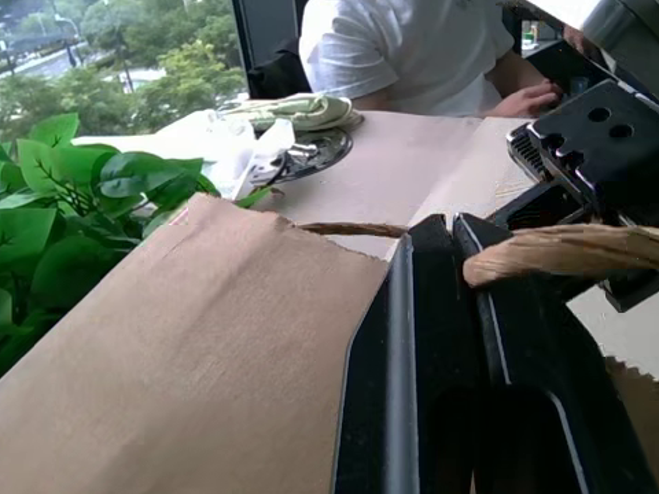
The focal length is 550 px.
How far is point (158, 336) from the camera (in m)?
0.134
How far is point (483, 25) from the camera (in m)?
0.968
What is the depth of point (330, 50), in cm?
87.1
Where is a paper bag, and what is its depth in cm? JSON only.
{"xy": [175, 408], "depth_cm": 12.3}
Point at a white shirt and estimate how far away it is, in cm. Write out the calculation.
Pixel: (409, 28)
Edge pixels: (306, 6), (508, 50)
Apparent size = √((508 − 306)² + (50 − 6)²) = 207 px
Physical size ≈ 36.7 cm
Depth = focal length × physical size ÷ apparent size = 550 × 36.7 ÷ 207 = 97.5 cm
